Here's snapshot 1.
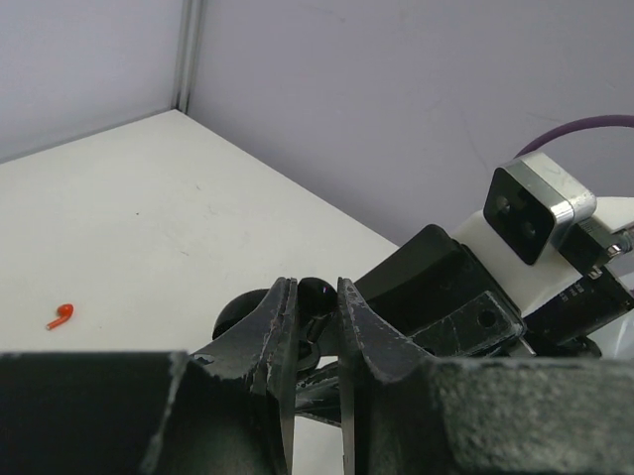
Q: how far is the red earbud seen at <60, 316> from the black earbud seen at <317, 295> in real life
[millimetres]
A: 397
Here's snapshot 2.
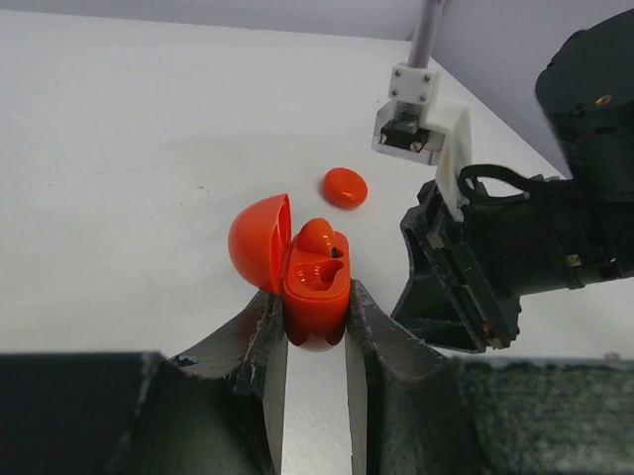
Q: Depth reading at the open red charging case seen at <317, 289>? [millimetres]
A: 119
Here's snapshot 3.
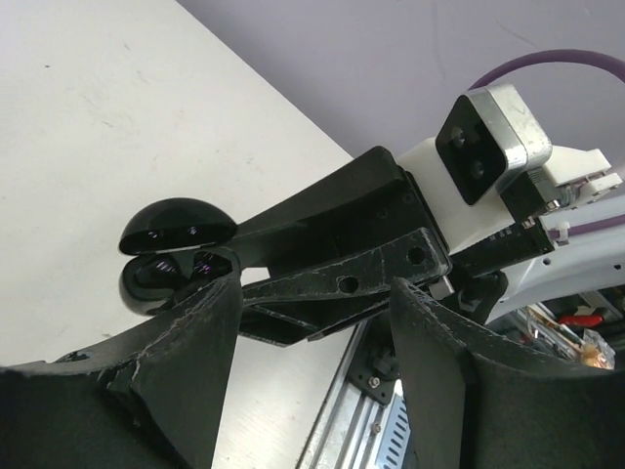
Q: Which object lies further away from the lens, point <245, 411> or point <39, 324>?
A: point <245, 411>
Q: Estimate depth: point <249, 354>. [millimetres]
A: 433
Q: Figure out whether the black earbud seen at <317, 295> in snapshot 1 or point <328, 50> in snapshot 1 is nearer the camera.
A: black earbud seen at <317, 295> in snapshot 1
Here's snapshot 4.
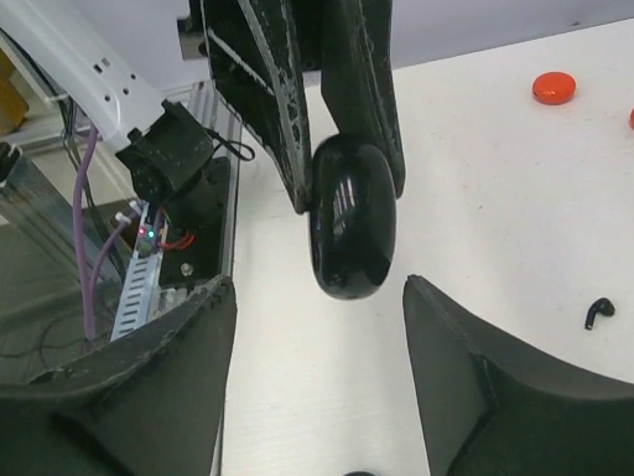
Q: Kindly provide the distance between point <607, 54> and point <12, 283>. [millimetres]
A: 1005
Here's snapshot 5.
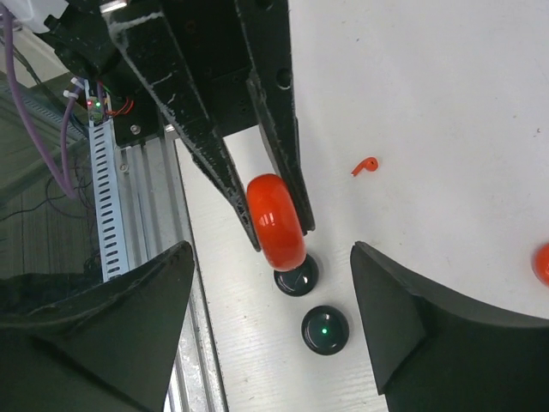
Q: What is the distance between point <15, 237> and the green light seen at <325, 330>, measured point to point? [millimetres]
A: 1628
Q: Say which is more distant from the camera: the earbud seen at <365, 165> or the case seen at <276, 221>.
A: earbud
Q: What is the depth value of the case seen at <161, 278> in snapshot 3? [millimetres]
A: 148
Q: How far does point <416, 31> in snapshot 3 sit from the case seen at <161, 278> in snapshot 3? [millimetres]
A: 573
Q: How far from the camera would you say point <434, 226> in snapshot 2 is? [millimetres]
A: 210
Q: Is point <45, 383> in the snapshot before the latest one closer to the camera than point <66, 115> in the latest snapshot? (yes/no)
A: yes
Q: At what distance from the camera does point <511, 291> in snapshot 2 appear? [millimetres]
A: 217
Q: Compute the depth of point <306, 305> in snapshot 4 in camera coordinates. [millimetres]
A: 476
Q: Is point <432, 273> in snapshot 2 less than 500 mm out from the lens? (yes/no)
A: yes
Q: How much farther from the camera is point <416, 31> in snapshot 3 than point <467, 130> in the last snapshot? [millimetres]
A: 193
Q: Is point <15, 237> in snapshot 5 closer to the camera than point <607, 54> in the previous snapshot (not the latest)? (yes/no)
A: no
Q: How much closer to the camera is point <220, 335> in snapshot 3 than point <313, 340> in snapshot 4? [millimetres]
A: 333
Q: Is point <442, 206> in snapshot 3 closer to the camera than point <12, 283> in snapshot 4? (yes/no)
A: yes
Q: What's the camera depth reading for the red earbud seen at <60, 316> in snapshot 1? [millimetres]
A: 420
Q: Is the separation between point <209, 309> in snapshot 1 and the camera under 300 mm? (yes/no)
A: no
